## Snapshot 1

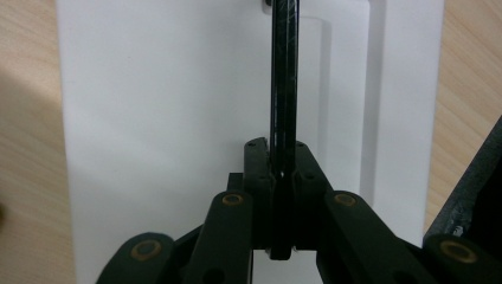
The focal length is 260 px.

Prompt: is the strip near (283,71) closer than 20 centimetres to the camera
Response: yes

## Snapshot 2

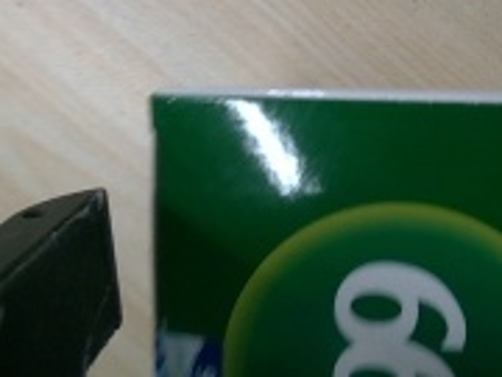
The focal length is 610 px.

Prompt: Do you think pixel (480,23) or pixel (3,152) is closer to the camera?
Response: pixel (480,23)

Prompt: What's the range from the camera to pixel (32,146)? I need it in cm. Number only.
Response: 18.1

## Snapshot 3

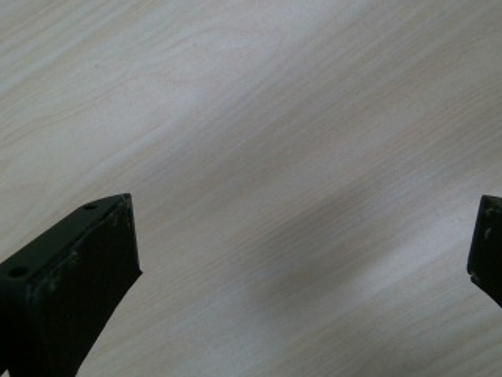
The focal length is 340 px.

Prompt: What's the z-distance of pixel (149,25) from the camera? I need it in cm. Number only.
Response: 17.5

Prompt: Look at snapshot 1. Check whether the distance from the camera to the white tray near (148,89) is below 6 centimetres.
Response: no

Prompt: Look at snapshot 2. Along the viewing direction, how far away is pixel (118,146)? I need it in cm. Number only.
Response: 17.6

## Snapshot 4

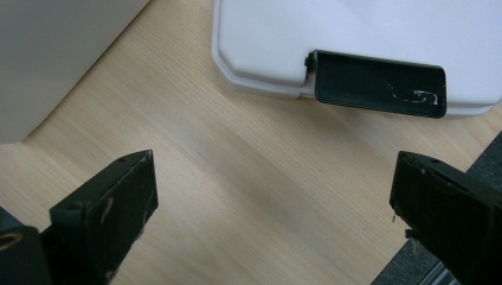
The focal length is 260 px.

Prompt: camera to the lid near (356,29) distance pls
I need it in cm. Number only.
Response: 14.1

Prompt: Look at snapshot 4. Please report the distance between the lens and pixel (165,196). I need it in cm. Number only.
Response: 17.4

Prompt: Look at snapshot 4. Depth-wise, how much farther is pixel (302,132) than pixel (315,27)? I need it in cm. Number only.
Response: 3.1

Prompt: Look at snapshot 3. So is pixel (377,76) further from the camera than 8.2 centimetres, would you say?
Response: yes

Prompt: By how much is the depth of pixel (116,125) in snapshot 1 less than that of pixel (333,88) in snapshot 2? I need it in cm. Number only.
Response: 2.4

